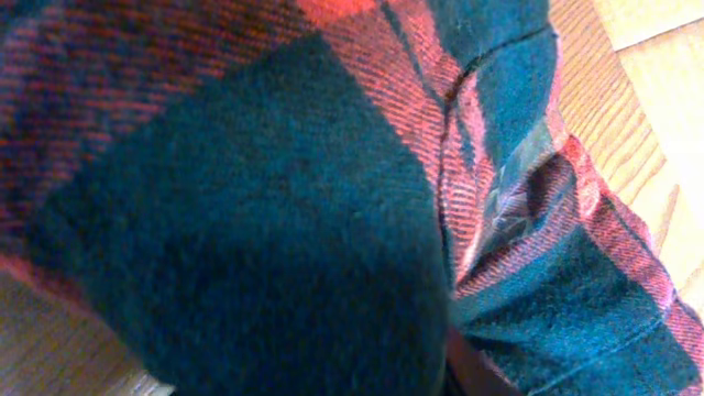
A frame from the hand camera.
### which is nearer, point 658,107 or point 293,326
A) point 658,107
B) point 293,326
B

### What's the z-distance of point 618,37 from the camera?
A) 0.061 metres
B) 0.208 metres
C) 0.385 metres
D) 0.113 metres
B

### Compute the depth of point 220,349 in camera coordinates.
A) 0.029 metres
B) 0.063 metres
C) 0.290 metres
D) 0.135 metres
B

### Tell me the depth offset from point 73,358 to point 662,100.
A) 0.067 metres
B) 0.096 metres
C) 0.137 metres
C

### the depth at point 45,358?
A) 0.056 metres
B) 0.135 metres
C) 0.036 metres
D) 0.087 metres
D

